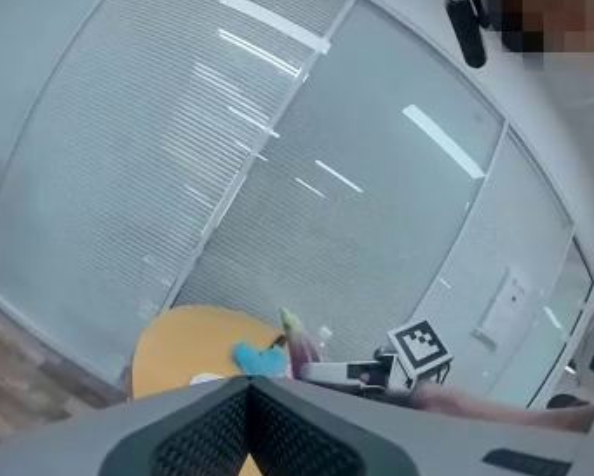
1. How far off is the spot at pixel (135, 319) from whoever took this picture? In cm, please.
About 107.3 cm.
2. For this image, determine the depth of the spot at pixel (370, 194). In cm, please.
It's 123.4 cm away.
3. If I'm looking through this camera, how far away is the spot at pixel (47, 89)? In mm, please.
It's about 844 mm away.
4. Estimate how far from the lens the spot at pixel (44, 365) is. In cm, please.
Approximately 84.9 cm.
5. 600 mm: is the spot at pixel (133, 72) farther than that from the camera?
yep
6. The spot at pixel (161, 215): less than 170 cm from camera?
yep
